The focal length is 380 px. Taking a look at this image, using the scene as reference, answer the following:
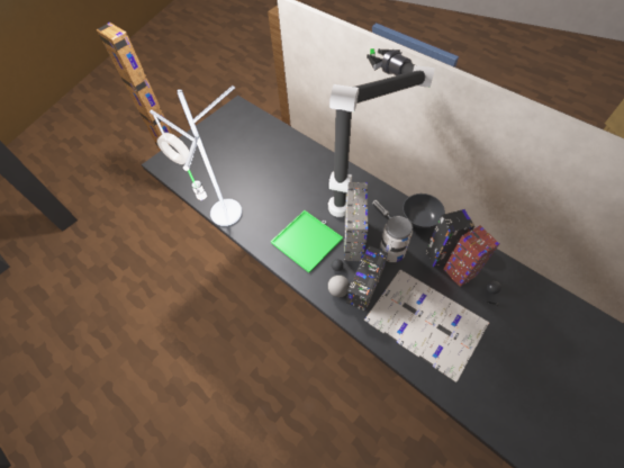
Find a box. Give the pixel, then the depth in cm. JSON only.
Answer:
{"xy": [355, 221], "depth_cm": 111.7}

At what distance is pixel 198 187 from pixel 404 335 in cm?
72.2

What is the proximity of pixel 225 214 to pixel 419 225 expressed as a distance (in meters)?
0.671

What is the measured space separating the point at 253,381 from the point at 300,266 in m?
0.941

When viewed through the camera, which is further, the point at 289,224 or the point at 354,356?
the point at 354,356

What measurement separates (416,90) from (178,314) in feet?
5.362

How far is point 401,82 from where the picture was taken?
3.651 feet

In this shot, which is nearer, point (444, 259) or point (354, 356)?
point (444, 259)

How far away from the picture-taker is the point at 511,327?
112.8 centimetres

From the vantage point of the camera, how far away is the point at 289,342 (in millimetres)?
2005

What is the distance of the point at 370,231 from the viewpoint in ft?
4.345

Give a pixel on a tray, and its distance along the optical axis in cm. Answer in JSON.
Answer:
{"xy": [306, 241], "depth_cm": 130.8}

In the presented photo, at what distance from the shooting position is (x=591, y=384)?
1039 millimetres

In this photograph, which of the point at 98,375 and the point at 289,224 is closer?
the point at 289,224

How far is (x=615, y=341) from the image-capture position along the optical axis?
1.098m

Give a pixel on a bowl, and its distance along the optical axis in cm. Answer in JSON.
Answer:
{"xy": [423, 210], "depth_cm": 135.6}

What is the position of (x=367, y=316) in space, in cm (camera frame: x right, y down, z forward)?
(16.6, 25.0, 116.1)

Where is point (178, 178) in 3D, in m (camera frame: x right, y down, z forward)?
(-0.519, -0.215, 1.486)

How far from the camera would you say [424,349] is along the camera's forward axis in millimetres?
1103

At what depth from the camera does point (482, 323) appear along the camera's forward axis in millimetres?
1138
